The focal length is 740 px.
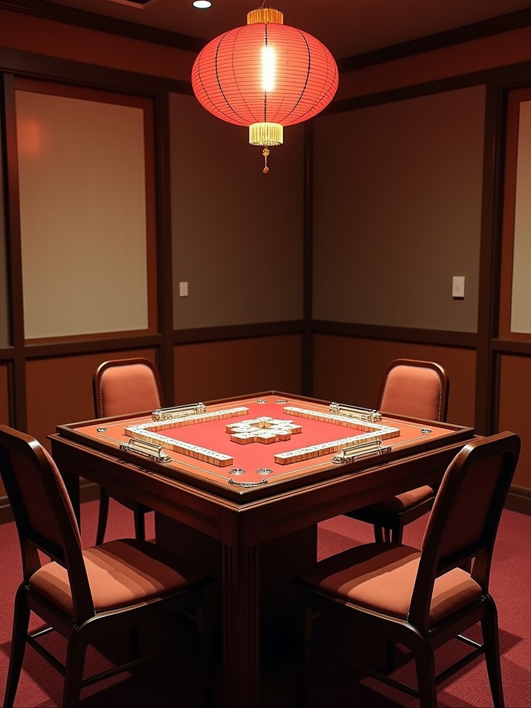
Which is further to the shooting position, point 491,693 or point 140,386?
point 140,386

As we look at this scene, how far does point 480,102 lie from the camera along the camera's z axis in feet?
12.6

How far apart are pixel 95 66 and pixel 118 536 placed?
2384 mm

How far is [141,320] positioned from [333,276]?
52.2 inches

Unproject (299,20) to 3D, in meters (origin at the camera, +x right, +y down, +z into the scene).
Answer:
(0.18, -1.72, 3.79)

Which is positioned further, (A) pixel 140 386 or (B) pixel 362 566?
(A) pixel 140 386

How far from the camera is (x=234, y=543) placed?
1798mm

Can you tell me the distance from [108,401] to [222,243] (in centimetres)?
169

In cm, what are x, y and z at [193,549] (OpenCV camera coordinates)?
(-25, 66, 250)

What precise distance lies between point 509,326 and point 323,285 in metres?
1.36

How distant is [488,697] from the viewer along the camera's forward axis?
2227 millimetres

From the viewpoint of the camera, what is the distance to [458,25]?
3844 mm

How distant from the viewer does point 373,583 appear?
2.00 metres

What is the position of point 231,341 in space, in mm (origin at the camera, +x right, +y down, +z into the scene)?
(-214, -76, 4602)

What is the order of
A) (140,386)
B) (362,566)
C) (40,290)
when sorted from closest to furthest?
(362,566) → (140,386) → (40,290)

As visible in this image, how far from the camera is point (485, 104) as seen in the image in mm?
3828

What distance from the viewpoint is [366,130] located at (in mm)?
4469

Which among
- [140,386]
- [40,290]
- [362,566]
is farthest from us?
[40,290]

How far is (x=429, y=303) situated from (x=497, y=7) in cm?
156

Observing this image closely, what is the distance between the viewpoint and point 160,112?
4.09m

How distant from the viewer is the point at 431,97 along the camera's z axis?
4.09 meters

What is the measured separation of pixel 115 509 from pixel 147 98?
7.40 ft

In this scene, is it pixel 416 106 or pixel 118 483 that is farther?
pixel 416 106
